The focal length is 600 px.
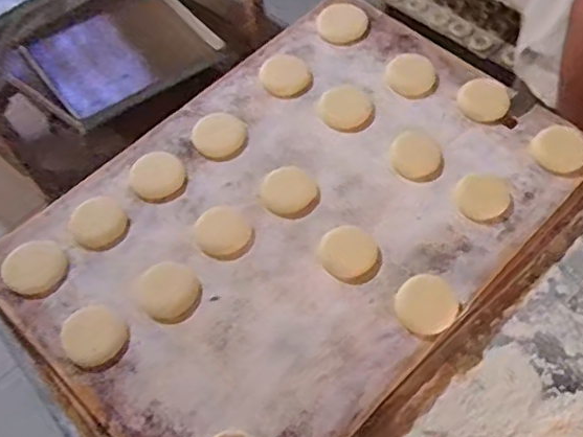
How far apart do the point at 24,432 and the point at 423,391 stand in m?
1.473

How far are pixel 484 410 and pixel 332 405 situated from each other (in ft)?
0.504

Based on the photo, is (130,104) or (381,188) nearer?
(381,188)

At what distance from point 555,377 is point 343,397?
0.727 ft

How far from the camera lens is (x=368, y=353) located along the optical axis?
1.904ft

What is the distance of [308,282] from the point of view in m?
0.624

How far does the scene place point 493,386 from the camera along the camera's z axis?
58.8 cm

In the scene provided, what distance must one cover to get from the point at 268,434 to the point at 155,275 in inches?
8.39

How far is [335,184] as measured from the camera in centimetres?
68.8

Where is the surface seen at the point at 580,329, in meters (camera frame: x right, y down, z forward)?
(0.307, 0.118, 0.616)

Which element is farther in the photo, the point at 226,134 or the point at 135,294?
the point at 226,134

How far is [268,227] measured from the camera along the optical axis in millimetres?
662

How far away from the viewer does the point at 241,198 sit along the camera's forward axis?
0.688 metres

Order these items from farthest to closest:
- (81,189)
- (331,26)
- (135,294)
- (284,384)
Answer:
(331,26)
(81,189)
(135,294)
(284,384)

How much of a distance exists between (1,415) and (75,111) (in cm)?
95.6

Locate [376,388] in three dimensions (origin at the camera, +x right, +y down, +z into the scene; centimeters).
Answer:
(8.1, 16.3, 56.2)

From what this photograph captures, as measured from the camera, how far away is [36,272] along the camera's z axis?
0.672m

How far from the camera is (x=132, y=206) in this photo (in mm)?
698

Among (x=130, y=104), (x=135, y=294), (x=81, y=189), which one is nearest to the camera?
(x=135, y=294)

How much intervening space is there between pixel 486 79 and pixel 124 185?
458 millimetres

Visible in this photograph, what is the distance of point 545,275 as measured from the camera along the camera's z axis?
65.0 cm

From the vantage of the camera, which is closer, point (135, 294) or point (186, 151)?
point (135, 294)

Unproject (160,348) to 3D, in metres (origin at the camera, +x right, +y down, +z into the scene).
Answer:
(-0.132, 0.132, 0.604)
